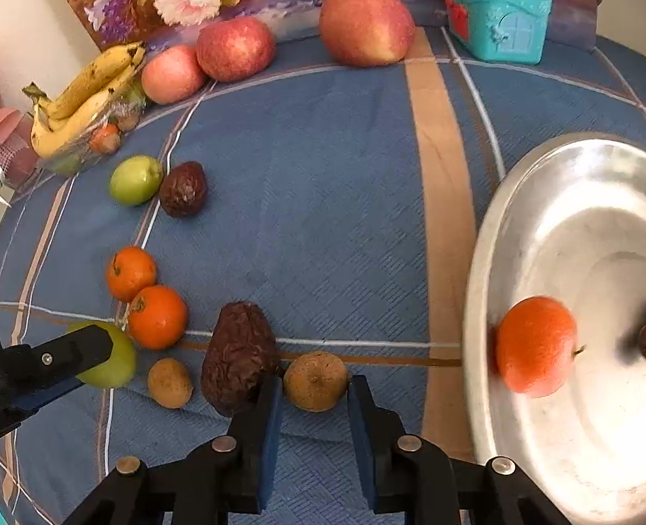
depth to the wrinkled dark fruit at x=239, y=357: 12.1 centimetres
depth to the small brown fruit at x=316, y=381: 10.5 centimetres
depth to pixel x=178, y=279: 17.8 centimetres
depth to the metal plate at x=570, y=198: 12.6 centimetres
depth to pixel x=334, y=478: 11.2 centimetres
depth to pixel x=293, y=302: 15.1 centimetres
